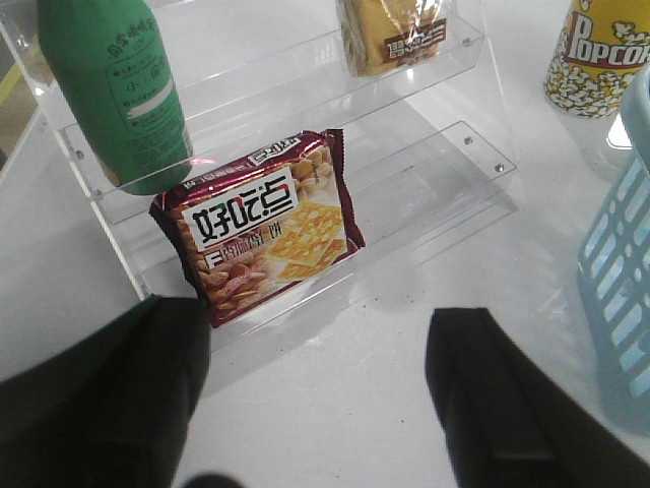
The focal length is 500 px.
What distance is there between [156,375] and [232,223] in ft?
0.846

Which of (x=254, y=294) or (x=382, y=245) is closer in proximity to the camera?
(x=254, y=294)

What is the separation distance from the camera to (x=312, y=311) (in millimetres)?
417

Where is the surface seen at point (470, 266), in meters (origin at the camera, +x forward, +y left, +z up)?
(0.443, -0.128, -0.040)

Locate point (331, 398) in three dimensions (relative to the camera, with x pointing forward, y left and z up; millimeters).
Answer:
(374, -4, -132)

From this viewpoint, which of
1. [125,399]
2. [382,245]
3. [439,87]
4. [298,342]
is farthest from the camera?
[439,87]

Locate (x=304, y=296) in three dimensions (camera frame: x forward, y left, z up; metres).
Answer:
(0.425, 0.019, -0.064)

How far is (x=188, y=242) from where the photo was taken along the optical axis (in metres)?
0.335

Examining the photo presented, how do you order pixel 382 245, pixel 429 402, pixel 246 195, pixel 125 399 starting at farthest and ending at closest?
pixel 382 245 → pixel 429 402 → pixel 246 195 → pixel 125 399

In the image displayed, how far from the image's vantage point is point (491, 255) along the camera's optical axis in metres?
0.450

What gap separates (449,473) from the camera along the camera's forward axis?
342mm

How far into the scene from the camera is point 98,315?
41.5cm

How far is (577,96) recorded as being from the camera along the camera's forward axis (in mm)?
539

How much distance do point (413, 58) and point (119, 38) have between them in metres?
0.236

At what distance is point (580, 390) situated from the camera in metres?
0.377

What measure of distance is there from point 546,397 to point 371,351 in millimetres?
323

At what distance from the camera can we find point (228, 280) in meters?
0.364

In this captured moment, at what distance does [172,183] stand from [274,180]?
0.071m

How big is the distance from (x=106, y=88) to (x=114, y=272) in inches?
8.09

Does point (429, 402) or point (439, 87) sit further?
point (439, 87)

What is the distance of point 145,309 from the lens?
0.104 m

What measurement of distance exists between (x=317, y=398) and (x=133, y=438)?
1.042 feet

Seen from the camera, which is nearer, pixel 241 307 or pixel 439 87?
pixel 241 307
